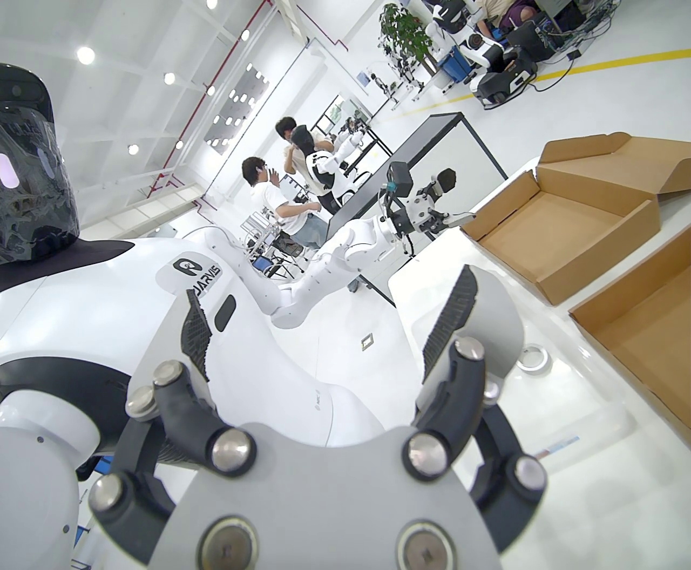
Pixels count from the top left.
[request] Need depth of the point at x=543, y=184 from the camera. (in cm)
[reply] 60.8
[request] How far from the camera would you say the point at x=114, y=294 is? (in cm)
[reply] 27.5
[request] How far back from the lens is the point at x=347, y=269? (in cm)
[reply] 61.2
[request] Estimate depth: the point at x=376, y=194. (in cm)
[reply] 105.1
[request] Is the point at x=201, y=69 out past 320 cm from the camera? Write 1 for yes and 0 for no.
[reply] 1
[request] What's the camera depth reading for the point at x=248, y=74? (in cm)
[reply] 482.7
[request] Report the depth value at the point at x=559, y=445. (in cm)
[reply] 31.9
